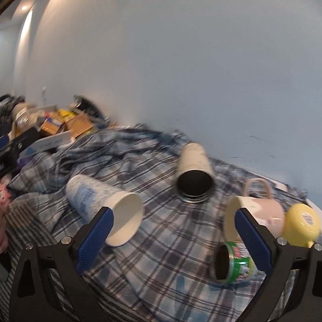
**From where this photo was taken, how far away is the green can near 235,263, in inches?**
5.3 in

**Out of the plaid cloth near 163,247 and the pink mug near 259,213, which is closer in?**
the pink mug

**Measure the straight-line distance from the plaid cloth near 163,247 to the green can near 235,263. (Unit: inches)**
4.6 in

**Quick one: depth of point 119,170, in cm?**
38.3 cm

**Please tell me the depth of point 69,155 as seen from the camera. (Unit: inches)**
12.6 in

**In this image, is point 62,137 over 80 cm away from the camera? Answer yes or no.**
no

